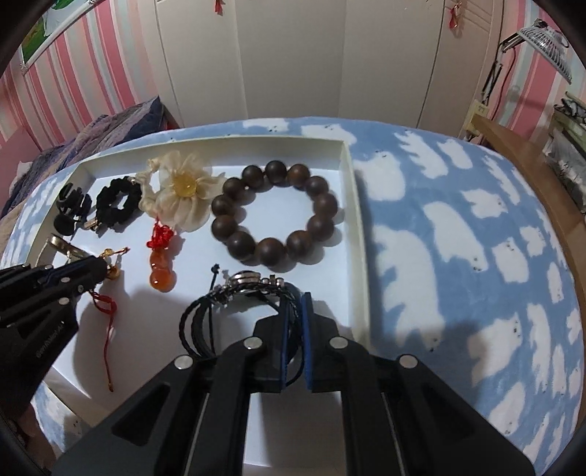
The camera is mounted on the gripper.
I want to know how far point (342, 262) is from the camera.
Depth: 0.149 m.
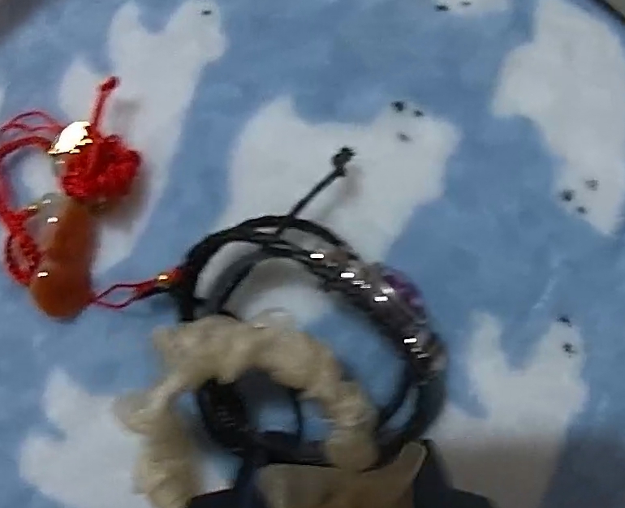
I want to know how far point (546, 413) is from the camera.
Depth: 0.127 m.
